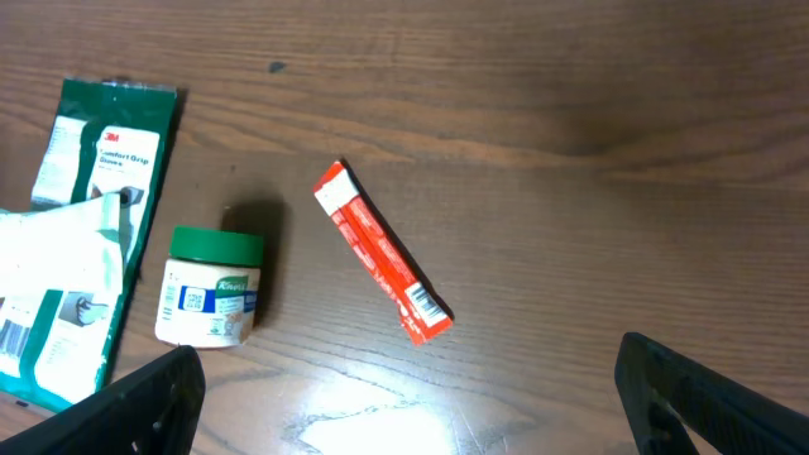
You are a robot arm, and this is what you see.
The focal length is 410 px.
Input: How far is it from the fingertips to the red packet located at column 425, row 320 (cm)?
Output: 21 centimeters.
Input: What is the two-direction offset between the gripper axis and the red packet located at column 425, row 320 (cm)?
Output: Right: 2 centimeters, down: 12 centimeters.
